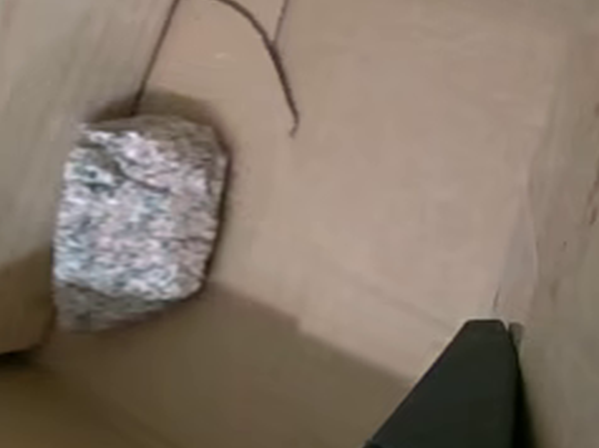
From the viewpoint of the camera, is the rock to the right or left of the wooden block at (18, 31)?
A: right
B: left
A

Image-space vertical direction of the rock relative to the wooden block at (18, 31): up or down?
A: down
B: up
A

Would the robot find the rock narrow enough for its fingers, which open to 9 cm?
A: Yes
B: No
A

